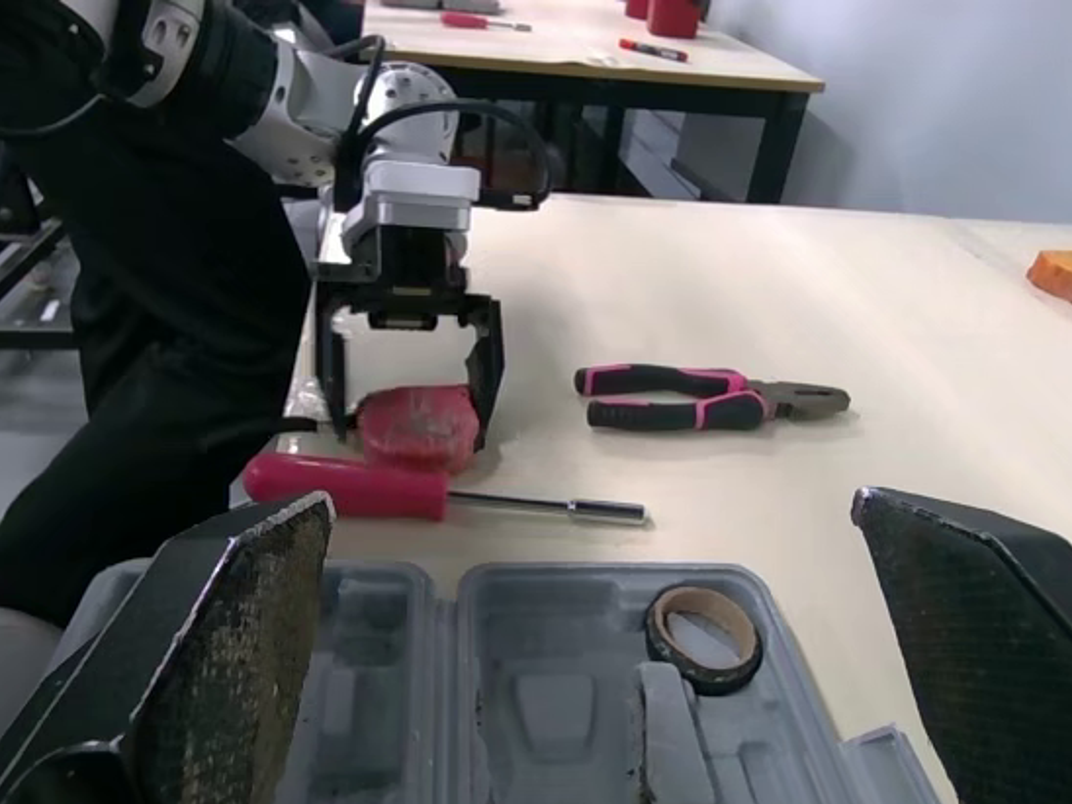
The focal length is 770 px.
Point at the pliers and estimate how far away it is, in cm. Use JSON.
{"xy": [736, 402], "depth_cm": 40.5}
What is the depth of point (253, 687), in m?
0.073
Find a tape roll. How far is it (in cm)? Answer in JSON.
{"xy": [709, 605], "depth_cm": 28.9}
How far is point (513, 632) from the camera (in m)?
0.274
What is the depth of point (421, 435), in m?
0.347
